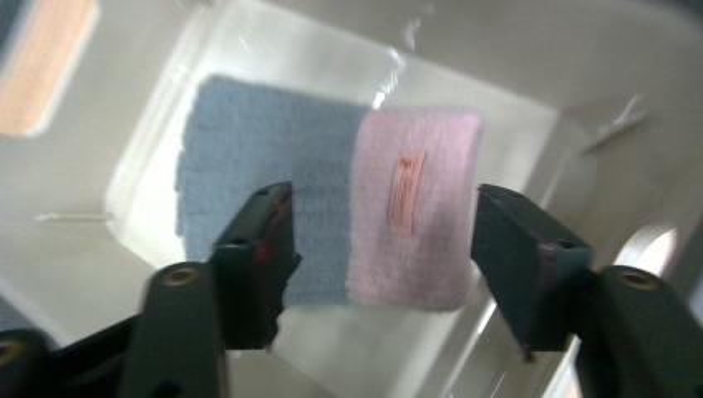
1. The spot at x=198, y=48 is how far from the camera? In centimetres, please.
22.7 cm
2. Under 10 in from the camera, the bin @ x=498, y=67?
yes
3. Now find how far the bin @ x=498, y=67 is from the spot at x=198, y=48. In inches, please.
7.1 in
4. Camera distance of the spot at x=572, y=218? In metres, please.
0.158 m
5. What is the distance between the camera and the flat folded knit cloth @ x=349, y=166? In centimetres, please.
16.7 cm
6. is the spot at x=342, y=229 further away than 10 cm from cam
yes
